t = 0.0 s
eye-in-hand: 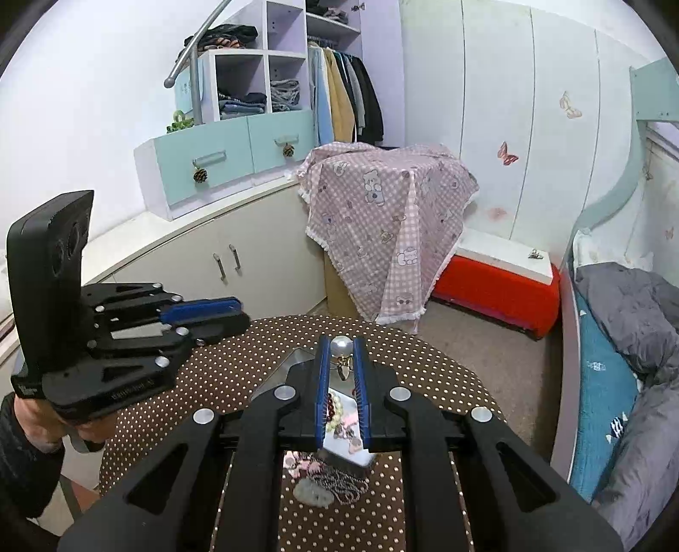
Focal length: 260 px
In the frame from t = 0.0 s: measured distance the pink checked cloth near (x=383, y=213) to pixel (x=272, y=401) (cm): 92.4
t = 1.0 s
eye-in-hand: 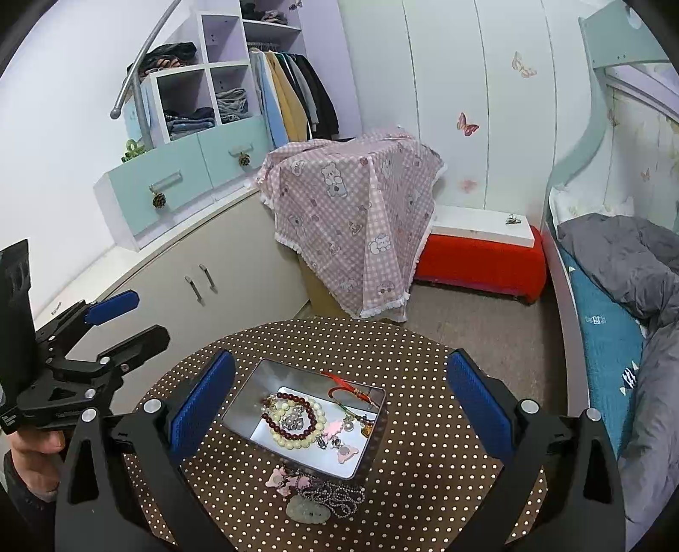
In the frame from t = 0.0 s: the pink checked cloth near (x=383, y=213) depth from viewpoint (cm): 94.0
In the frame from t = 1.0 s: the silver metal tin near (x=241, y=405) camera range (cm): 24.1
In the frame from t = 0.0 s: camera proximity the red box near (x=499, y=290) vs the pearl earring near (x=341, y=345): pearl earring
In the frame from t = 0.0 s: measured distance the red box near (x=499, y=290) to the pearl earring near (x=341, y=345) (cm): 132.7
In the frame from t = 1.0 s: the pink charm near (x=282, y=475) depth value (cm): 21.4
